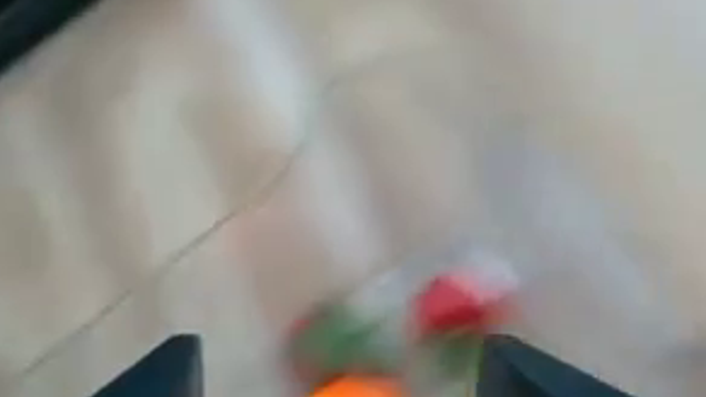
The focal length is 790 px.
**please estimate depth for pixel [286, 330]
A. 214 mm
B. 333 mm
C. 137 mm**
B.

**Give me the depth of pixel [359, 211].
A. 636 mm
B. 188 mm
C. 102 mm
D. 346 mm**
D.

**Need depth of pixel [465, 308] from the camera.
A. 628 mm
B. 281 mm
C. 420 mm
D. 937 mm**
B.

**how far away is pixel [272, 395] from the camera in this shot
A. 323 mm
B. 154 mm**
A.

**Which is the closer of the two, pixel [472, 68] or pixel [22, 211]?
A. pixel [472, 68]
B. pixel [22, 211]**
A.

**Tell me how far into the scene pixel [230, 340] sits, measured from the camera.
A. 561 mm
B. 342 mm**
B.

